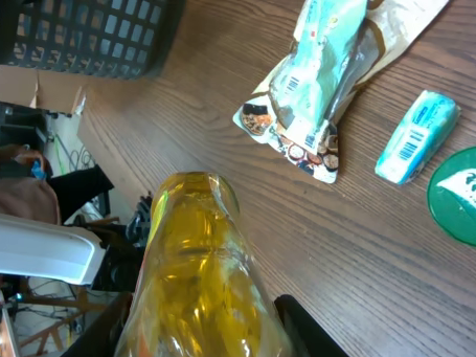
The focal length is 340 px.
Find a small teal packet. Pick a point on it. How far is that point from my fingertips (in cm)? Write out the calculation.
Where the fingertips would meet: at (214, 311), depth ≈ 9.5 cm
Small teal packet: at (426, 126), depth ≈ 26.1 cm
Forward = object depth - fingertip depth = 26.1 - 9.5 = 16.6 cm
Right of the fingertips ≈ 16.4 cm
Down from the fingertips ≈ -8.2 cm
Distance = √(forward² + right² + down²) = √(16.6² + 16.4² + (-8.2)²) = 24.7 cm
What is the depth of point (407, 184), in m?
0.32
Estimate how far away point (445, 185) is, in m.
0.22
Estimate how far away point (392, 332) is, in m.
0.32
